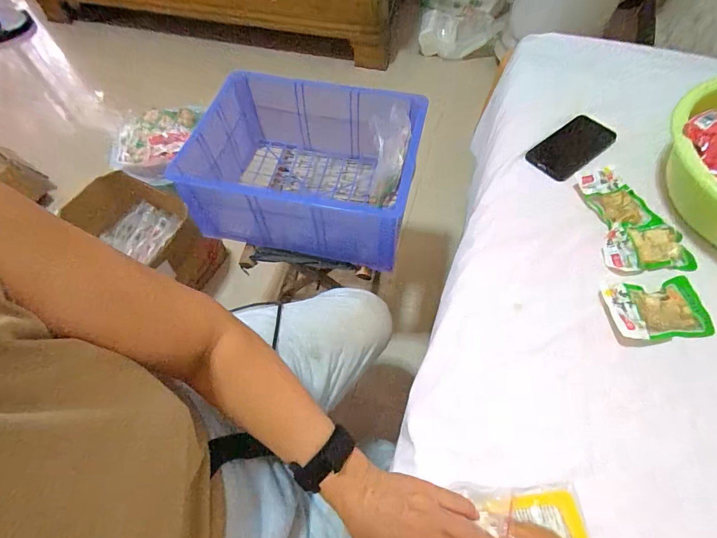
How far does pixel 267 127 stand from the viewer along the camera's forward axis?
900 millimetres

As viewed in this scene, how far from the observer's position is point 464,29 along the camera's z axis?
5.232 feet

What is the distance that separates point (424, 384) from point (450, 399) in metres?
0.041

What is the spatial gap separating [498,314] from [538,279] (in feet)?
0.255

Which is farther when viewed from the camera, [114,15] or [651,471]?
[114,15]

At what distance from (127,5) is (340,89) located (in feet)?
5.008

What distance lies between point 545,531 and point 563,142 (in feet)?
1.809

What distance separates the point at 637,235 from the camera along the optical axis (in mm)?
532

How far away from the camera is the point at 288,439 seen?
0.350 m

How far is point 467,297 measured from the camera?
0.551 m

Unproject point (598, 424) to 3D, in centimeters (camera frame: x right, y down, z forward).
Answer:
(27.2, 17.6, 42.9)

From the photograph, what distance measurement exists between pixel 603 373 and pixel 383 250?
1.292ft

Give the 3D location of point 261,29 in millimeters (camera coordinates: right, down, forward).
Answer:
(-436, -1075, 1702)

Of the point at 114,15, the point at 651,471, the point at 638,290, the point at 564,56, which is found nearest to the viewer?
the point at 651,471

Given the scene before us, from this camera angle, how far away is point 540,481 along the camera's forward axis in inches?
15.46

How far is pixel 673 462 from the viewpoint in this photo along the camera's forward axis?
412 millimetres

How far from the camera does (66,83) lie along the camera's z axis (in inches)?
86.71

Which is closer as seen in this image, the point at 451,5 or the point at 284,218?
the point at 284,218

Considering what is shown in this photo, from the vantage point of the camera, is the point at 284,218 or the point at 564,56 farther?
the point at 564,56

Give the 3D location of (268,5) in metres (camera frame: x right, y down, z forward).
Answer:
(-0.367, -1.076, 1.548)

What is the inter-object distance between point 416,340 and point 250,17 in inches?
62.77

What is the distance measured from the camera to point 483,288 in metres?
0.545

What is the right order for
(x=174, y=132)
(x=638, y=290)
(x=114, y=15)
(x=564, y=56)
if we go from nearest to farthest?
1. (x=638, y=290)
2. (x=564, y=56)
3. (x=174, y=132)
4. (x=114, y=15)
